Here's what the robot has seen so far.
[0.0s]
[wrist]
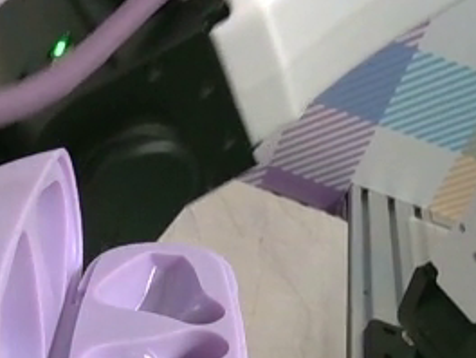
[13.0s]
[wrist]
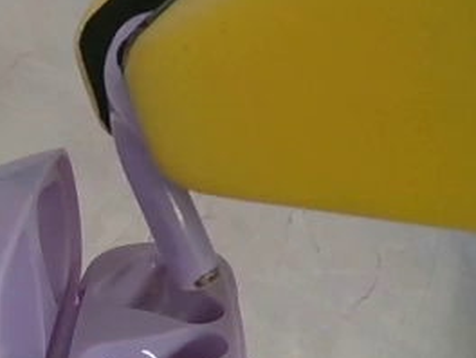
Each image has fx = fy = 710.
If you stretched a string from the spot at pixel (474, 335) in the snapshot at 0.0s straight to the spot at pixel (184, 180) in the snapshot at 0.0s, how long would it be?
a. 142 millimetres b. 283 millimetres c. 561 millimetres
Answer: b. 283 millimetres
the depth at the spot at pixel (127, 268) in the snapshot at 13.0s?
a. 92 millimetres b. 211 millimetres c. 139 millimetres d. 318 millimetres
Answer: a. 92 millimetres
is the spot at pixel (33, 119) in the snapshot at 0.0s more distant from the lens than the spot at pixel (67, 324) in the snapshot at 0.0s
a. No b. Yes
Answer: b. Yes
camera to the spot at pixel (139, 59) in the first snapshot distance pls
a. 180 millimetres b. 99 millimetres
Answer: a. 180 millimetres
